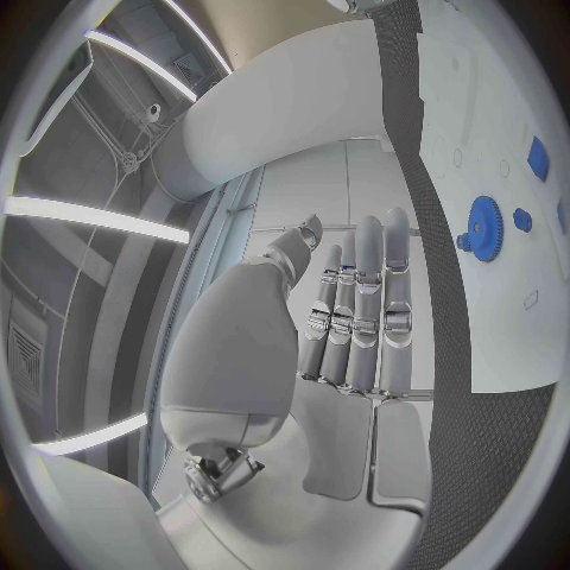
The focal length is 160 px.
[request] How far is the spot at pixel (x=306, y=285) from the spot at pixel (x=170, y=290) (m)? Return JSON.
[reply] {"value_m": 1.23}
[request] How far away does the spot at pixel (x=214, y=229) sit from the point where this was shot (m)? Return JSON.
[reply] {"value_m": 1.99}
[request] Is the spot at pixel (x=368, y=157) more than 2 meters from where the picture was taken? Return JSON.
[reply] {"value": false}
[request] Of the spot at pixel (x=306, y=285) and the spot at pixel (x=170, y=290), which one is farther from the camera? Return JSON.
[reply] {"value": "spot at pixel (x=170, y=290)"}
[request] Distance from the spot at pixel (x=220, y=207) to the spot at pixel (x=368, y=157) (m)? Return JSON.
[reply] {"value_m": 1.95}
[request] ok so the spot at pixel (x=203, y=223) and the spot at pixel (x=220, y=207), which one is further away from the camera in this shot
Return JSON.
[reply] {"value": "spot at pixel (x=220, y=207)"}
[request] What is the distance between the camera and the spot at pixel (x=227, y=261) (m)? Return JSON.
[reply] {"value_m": 1.85}
